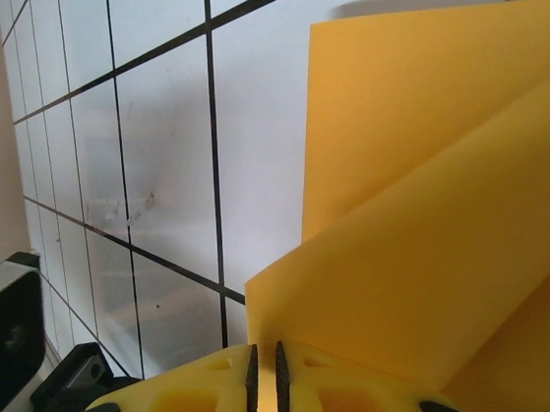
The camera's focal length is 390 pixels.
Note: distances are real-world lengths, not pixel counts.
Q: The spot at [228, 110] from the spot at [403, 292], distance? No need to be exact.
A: about 4 inches
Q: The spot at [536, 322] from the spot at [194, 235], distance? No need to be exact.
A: about 5 inches
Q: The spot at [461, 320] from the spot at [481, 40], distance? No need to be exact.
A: about 2 inches
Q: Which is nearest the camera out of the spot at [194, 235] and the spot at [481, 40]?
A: the spot at [481, 40]
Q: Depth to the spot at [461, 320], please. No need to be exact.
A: about 3 inches
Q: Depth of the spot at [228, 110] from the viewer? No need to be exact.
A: about 5 inches
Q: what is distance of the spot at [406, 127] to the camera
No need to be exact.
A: about 3 inches
